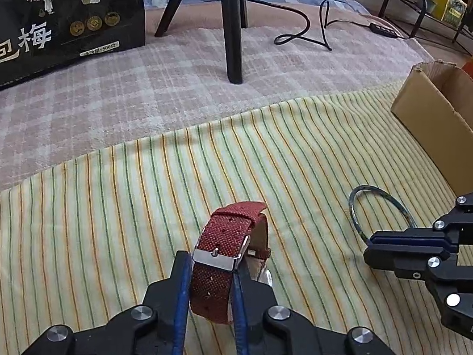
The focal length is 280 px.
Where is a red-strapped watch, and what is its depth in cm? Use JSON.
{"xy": [235, 231], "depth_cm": 11.2}
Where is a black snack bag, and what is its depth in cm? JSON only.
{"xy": [59, 3], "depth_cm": 20.3}
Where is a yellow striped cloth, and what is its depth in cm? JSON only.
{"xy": [103, 251], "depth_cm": 15.3}
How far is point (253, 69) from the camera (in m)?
0.266
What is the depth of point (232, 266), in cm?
10.4
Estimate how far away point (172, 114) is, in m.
0.219
